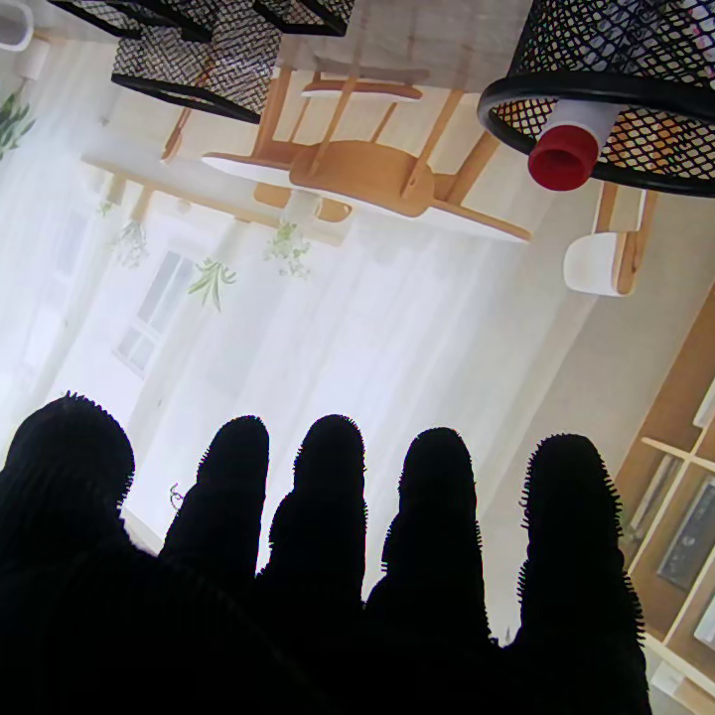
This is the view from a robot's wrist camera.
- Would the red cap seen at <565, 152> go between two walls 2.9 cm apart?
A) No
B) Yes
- B) Yes
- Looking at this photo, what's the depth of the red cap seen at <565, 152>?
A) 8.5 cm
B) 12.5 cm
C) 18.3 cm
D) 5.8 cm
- B) 12.5 cm
